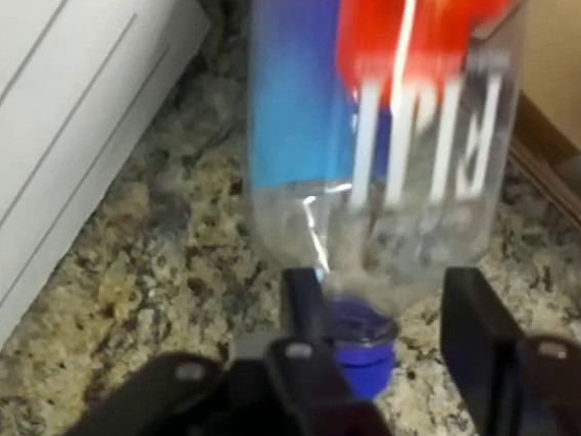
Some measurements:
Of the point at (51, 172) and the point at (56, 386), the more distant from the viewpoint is the point at (56, 386).
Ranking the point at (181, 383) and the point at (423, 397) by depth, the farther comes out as the point at (423, 397).
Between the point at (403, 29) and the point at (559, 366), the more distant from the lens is the point at (403, 29).
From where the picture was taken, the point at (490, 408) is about 0.139 metres away.
